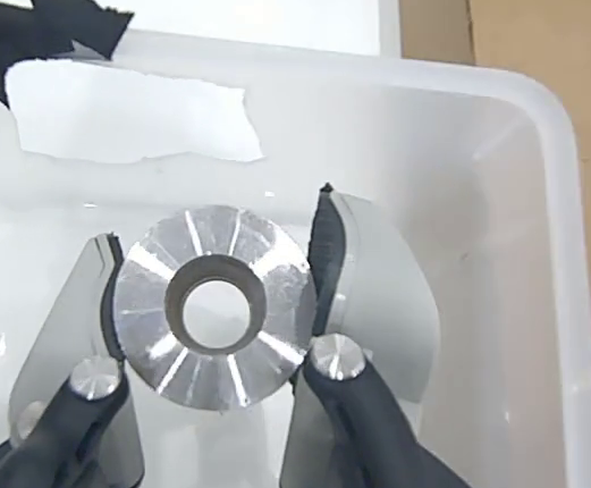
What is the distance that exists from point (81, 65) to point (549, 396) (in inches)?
5.49

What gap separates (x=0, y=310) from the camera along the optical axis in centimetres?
19.8

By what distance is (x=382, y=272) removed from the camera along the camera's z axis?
105 mm

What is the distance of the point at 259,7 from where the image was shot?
0.258 metres

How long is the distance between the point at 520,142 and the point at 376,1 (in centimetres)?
15.5

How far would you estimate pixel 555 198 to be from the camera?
138 millimetres

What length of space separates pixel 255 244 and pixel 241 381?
0.028 meters

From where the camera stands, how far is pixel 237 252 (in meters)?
0.111

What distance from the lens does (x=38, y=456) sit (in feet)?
0.239

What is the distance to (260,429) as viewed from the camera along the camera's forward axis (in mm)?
203

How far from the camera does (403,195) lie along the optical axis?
20.1 centimetres

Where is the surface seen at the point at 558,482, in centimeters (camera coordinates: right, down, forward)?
(5.7, 5.2, 12.2)

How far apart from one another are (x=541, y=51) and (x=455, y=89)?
160 millimetres

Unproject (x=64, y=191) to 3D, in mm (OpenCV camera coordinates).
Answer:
(-92, -21, 206)

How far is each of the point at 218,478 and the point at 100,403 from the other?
12.9 cm

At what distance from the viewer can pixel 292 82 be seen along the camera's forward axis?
0.461 feet

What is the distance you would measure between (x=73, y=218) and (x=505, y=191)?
0.159 meters

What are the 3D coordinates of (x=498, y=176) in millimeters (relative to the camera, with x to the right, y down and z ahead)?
(56, -19, 158)
